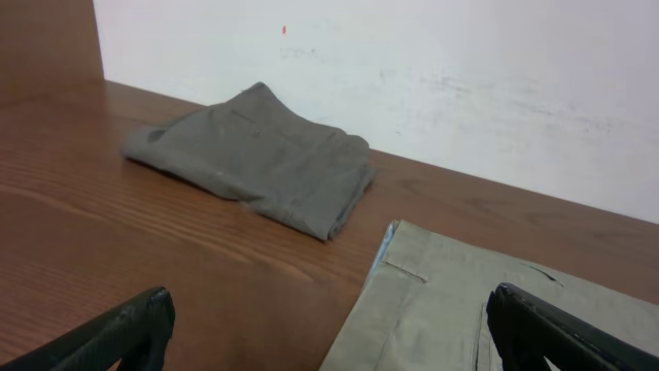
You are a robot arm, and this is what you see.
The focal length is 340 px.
left shift needed to align gripper with the cloth near x=275, y=161?
a: Yes b: No
a

how far in front of the tool tip is the cloth near x=275, y=161, along the approach
a: 163 cm b: 34 cm c: 16 cm d: 75 cm
b

